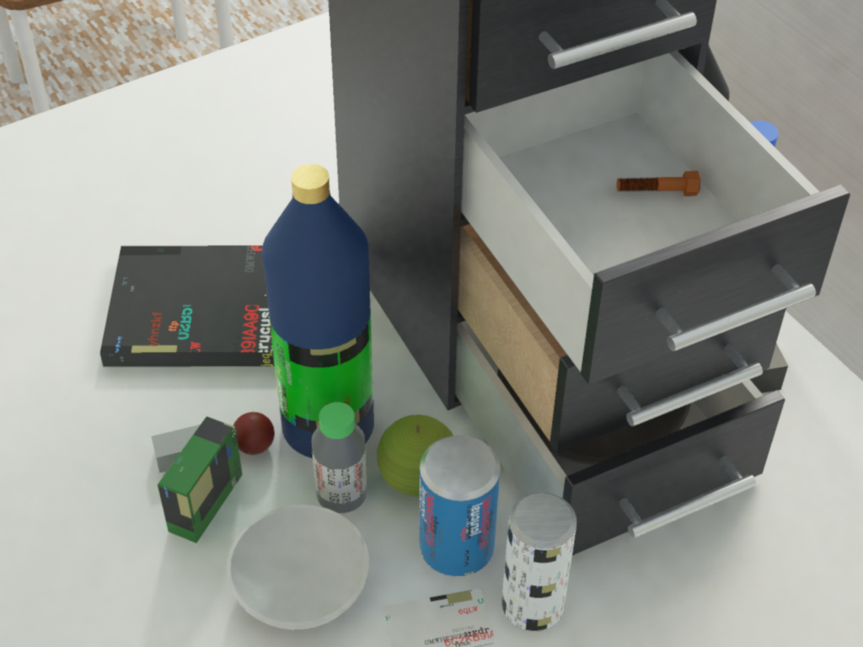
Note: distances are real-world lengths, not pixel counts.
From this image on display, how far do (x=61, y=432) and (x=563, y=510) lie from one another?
503 millimetres

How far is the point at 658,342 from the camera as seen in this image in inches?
41.07

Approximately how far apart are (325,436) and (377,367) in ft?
0.63

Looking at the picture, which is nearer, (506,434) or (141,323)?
(506,434)

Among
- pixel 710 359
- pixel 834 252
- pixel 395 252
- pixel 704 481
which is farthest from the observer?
pixel 834 252

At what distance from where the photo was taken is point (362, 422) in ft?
4.21

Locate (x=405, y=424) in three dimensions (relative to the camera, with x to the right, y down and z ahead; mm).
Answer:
(-23, 90, 1243)

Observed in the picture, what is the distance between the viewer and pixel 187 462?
120.4cm

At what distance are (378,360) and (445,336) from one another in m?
0.13

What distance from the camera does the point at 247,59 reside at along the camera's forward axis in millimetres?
1709

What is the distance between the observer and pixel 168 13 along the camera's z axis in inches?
128.16

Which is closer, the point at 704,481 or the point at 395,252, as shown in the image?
the point at 704,481

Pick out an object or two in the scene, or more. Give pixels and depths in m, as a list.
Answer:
- bottle (339, 459): 1.200 m
- box (201, 479): 1.198 m

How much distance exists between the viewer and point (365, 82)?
1244mm

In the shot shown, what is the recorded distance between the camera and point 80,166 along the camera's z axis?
61.91 inches

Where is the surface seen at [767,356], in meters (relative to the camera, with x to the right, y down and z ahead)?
(0.287, 0.028, 1.194)

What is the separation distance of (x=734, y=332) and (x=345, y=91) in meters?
0.43

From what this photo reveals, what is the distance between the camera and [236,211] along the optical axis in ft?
5.00
